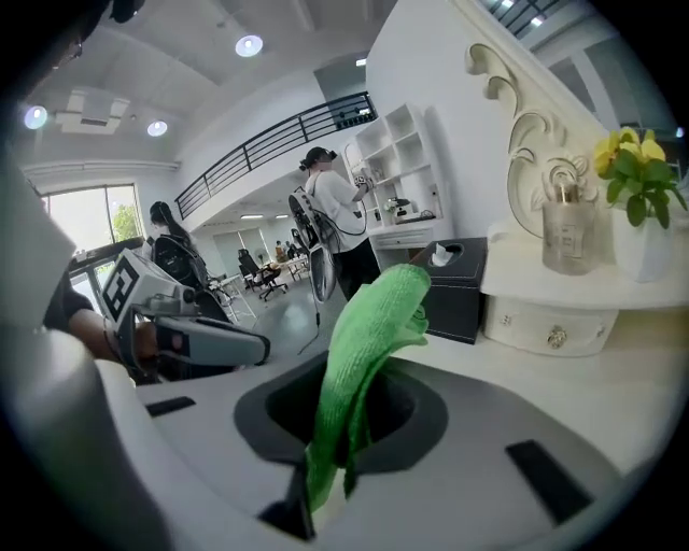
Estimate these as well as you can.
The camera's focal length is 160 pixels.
Along the camera's viewing axis, the point at (x=306, y=150) is 2.89 m out.
In camera coordinates, the point at (x=346, y=362) has a depth of 0.07 m.
Looking at the point at (x=385, y=146) and the point at (x=472, y=167), the camera sits closer to the point at (x=472, y=167).
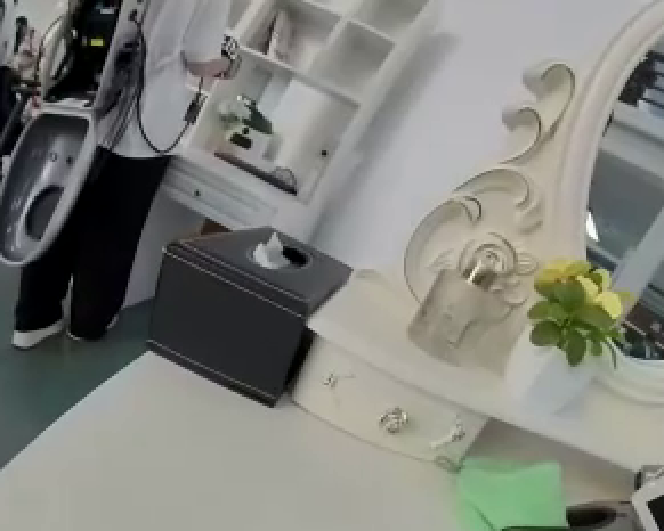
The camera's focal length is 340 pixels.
Along the camera's viewing axis, the point at (x=436, y=516) is 0.22 m out.
In camera coordinates, the point at (x=562, y=251) has a depth of 0.32 m.
Looking at the point at (x=233, y=183) and the point at (x=567, y=333), the camera sits closer to the point at (x=567, y=333).
